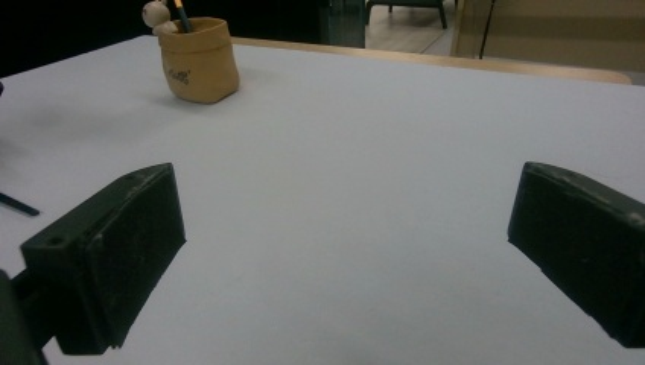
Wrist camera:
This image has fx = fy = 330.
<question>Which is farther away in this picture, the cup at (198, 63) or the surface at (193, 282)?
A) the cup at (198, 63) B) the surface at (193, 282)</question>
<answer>A)</answer>
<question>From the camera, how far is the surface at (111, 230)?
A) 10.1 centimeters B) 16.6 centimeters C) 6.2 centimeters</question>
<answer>C)</answer>
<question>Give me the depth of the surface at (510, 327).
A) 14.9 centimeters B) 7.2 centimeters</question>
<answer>A)</answer>
